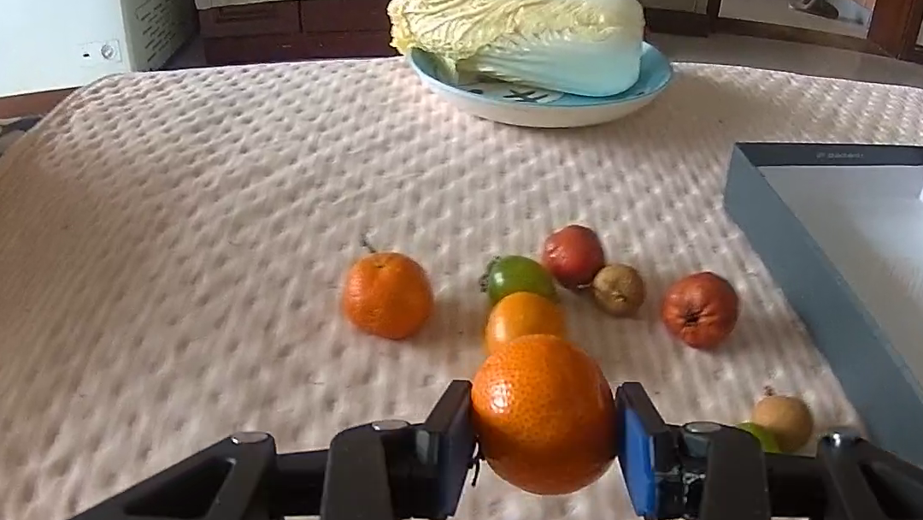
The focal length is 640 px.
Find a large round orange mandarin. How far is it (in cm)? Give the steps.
Position in the image: (541, 397)
Edges: (529, 335), (558, 493)
Size in pixels = √((558 - 529)² + (493 - 335)²) = 161 px
Actual size ≈ 3.6 cm
Distance from the camera = focal length × actual size / size in pixels = 640 × 3.6 / 161 = 14.3 cm
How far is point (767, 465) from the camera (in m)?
0.099
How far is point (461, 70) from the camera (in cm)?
47.0
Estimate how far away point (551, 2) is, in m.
0.440
